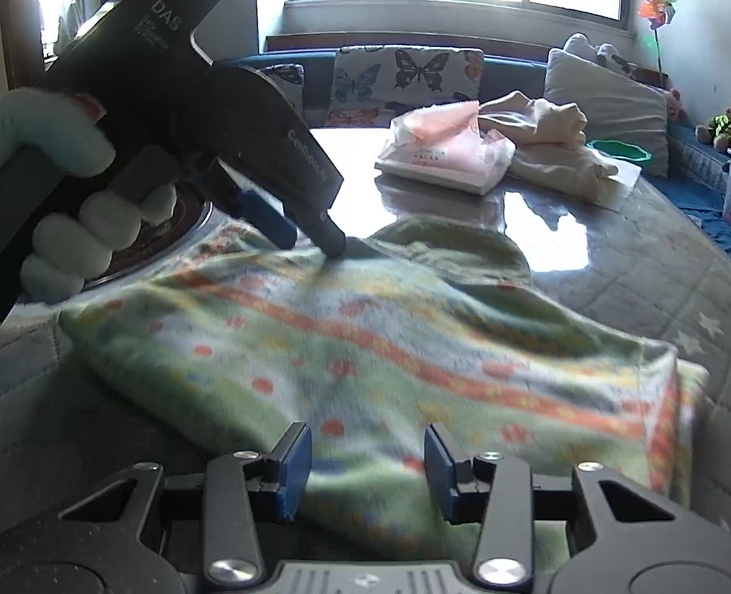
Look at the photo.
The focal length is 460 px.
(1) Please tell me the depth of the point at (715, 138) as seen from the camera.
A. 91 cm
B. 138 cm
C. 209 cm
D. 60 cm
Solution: B
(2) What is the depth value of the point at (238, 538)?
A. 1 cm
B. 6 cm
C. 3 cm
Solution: B
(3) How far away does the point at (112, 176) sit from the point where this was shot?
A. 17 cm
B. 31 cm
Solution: A
